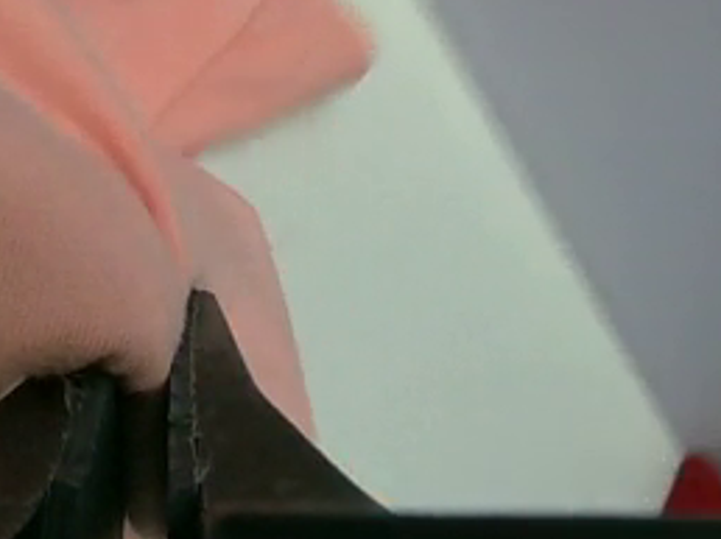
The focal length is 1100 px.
Q: Depth of the point at x=68, y=504 from the viewer?
A: about 79 millimetres
Q: Say the depth of the point at x=208, y=358.
A: about 115 millimetres
Q: Estimate depth: the point at x=76, y=406.
A: about 100 millimetres
Q: Seen from the camera, which is farther off, the point at x=32, y=177 or the point at x=493, y=492?
A: the point at x=493, y=492
